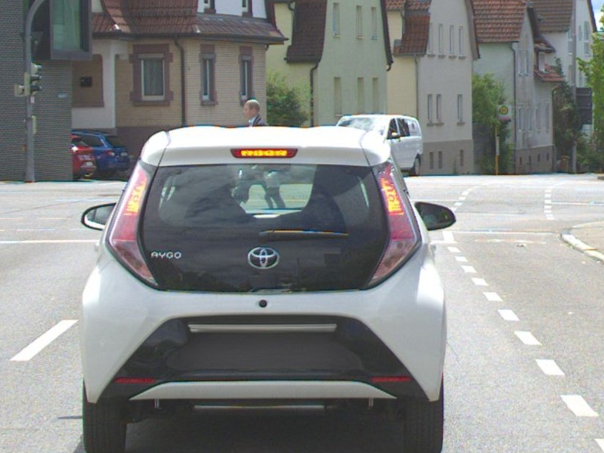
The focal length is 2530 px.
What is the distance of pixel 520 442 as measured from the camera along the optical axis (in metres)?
12.1

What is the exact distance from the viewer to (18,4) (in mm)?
70565

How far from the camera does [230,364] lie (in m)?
10.6

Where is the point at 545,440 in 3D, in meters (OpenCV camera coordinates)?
(1.17, 1.02, 12.13)

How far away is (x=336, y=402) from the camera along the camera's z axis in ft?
34.6

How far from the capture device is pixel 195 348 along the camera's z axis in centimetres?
1060

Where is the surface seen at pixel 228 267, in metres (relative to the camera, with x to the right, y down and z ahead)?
(-0.31, 0.17, 10.62)

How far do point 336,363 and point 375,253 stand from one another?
1.62ft

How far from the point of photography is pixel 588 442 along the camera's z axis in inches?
478

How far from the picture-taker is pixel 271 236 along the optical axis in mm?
10753

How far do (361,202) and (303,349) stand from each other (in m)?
0.67

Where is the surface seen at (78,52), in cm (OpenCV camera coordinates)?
(-640, -496, 7302)

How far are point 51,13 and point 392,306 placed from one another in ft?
193

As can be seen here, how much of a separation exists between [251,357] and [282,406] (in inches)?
11.2

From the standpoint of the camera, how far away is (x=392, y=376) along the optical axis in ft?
34.6

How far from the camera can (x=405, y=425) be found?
10927mm

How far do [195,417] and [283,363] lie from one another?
0.43 meters

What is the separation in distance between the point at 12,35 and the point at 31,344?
177 feet
